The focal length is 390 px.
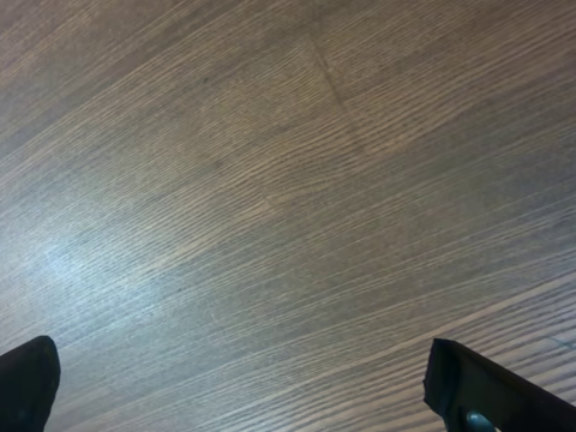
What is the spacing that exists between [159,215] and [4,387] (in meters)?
0.233

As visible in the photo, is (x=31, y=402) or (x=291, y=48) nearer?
(x=31, y=402)

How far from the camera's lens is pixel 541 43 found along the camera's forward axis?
0.257 metres

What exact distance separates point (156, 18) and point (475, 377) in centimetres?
30.8

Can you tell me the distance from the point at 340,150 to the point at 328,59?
64 millimetres

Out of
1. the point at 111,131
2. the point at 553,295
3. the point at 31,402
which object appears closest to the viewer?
the point at 31,402

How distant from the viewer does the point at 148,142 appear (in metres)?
0.293

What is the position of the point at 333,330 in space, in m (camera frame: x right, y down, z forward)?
(0.031, 0.081, 0.281)

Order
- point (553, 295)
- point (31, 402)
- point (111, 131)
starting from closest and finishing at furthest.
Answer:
point (31, 402)
point (553, 295)
point (111, 131)

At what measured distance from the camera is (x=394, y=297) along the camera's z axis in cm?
27.5

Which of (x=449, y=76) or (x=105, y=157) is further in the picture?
(x=105, y=157)

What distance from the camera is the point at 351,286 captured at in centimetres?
27.9

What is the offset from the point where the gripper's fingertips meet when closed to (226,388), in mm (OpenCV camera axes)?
(-37, 97, 199)

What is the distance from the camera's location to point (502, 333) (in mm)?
268

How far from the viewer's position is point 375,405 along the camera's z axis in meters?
0.280

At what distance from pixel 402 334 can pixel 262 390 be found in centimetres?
11.0

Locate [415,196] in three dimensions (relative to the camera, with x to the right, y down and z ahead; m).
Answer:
(0.085, -0.013, 0.270)

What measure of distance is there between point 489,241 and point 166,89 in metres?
0.251

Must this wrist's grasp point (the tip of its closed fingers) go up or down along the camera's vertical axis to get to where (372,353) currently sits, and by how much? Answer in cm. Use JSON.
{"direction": "down", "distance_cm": 6.1}

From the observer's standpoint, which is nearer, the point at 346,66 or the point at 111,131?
the point at 346,66

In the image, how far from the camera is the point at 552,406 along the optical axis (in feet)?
0.219

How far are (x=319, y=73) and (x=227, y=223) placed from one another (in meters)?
0.125

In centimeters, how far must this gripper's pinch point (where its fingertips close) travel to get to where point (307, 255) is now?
18.9

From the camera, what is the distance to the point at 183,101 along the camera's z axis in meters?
0.288

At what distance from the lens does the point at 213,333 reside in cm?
29.3

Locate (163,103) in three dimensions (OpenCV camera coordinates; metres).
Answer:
(-0.095, -0.086, 0.290)

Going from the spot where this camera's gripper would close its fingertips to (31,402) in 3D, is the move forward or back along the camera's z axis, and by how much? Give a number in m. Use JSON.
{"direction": "back", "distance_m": 0.017}
